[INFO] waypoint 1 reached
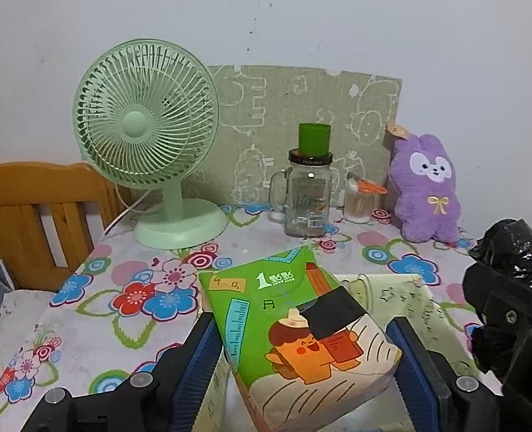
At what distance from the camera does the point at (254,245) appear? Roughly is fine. 20 inches
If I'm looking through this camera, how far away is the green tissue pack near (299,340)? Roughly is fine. 4 inches
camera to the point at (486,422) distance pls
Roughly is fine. 2 inches
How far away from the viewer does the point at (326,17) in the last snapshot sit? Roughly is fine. 20 inches
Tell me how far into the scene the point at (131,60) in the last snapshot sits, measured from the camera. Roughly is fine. 14 inches
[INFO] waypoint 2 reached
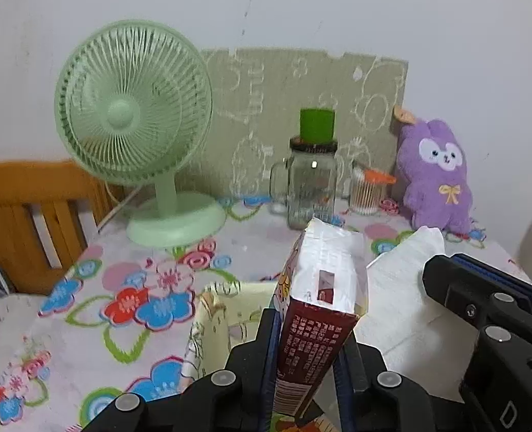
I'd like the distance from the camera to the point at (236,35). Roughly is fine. 19 inches
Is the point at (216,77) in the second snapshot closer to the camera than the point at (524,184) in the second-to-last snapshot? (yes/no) yes
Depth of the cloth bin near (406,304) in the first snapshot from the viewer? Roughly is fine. 10 inches
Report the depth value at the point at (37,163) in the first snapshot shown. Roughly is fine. 24 inches
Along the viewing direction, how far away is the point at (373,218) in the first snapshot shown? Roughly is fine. 23 inches
